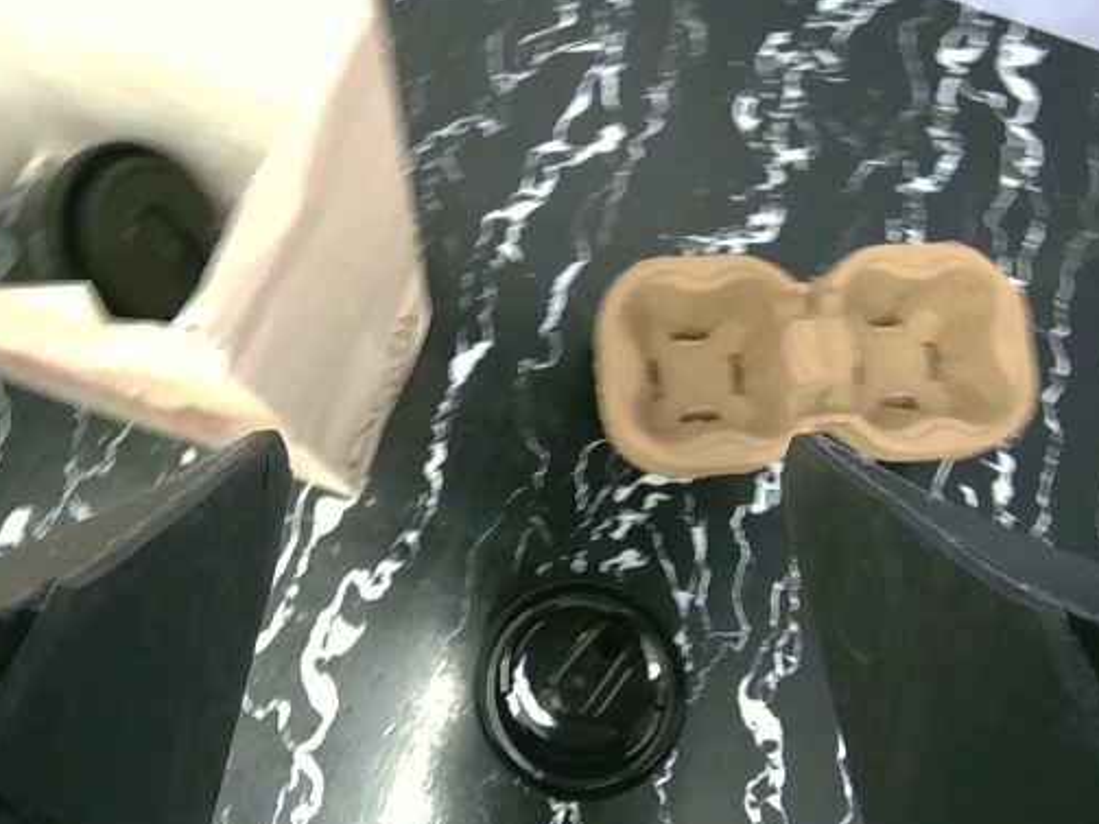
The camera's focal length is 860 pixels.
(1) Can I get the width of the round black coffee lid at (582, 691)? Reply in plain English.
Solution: Measured across, the round black coffee lid at (582, 691) comes to 8.7 centimetres.
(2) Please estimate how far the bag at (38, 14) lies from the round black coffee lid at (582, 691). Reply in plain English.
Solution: The distance separating the bag at (38, 14) and the round black coffee lid at (582, 691) is roughly 34.5 centimetres.
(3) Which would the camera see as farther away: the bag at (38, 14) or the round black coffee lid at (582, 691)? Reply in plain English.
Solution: As for the bag at (38, 14) and the round black coffee lid at (582, 691), the farther away is the round black coffee lid.
